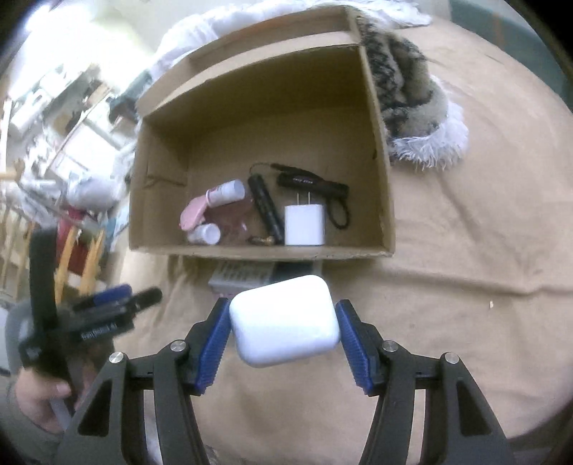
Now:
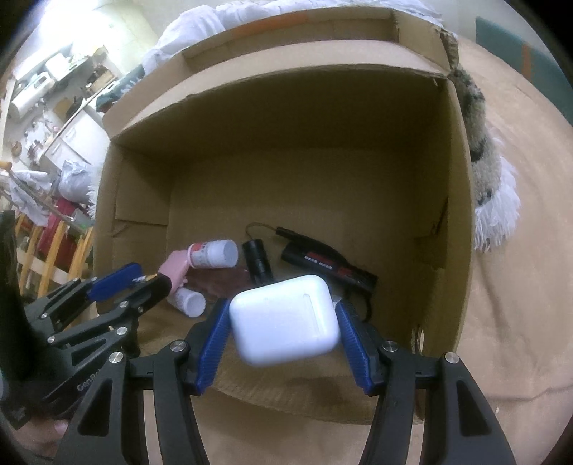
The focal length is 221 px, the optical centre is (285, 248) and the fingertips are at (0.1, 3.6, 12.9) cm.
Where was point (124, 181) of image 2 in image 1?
[153, 149]
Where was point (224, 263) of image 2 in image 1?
[235, 196]
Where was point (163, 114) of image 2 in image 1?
[180, 99]
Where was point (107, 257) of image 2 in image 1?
[140, 203]
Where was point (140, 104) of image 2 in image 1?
[162, 94]
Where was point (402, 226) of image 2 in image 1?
[362, 151]
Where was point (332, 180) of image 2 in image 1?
[307, 129]
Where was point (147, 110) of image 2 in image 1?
[169, 97]
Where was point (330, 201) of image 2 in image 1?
[308, 142]
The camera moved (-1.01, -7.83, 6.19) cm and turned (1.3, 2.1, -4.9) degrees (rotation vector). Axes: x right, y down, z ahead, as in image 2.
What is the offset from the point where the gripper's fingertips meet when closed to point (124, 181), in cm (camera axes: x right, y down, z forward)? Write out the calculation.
Same point in image 1: (153, 149)
Lens distortion: too large to triangulate
Depth ≈ 18.0 cm
Right of the camera ≈ -17.0 cm
Down from the camera ≈ -7.0 cm
From the fingertips = (right, down, depth) - fingertips = (-17.0, -7.0, 18.0) - (0.1, 3.6, 12.9) = (-17.1, -10.6, 5.1) cm
Between the fingers? no
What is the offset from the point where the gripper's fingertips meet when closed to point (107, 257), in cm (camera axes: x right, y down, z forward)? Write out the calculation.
Same point in image 1: (140, 203)
Lens distortion: too large to triangulate
Depth ≈ 17.0 cm
Right of the camera ≈ -18.0 cm
Down from the camera ≈ 0.9 cm
From the fingertips = (right, down, depth) - fingertips = (-18.0, 0.9, 17.0) - (0.1, 3.6, 12.9) = (-18.1, -2.7, 4.1) cm
Between the fingers? no
